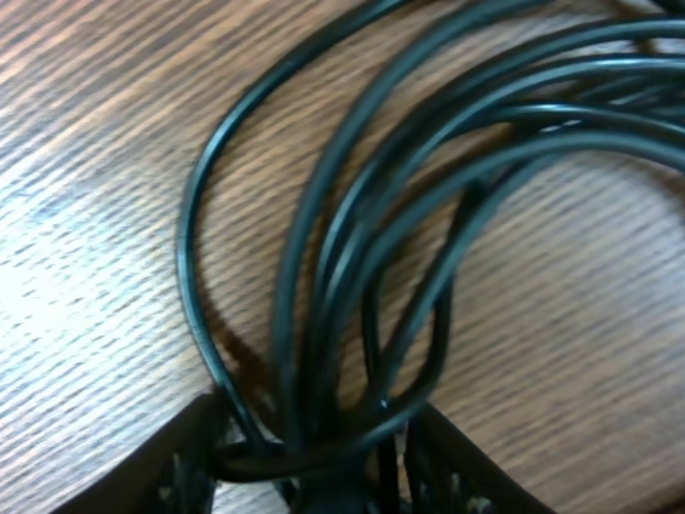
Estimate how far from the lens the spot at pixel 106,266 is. 0.088 meters.
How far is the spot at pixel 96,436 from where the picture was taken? 0.095 meters.
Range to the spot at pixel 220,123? 0.083 meters.
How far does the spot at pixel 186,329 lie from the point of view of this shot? 0.093 meters.
